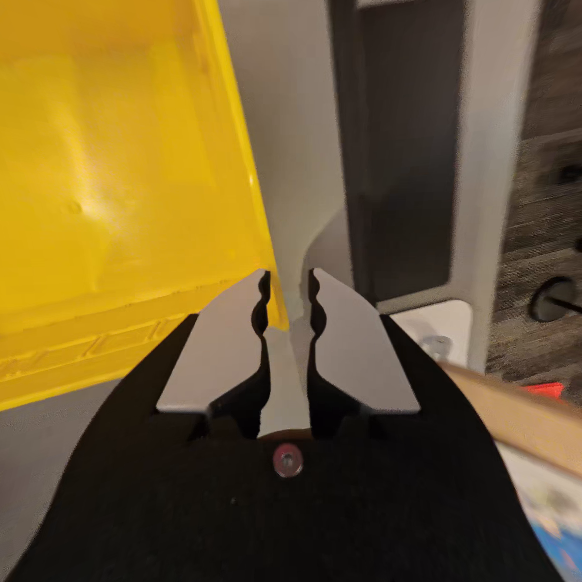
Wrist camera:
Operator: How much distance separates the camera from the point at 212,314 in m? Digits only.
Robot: 0.094
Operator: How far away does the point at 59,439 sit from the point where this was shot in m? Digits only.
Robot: 0.275
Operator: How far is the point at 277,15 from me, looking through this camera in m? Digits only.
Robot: 0.181
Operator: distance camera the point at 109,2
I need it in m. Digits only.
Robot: 0.139
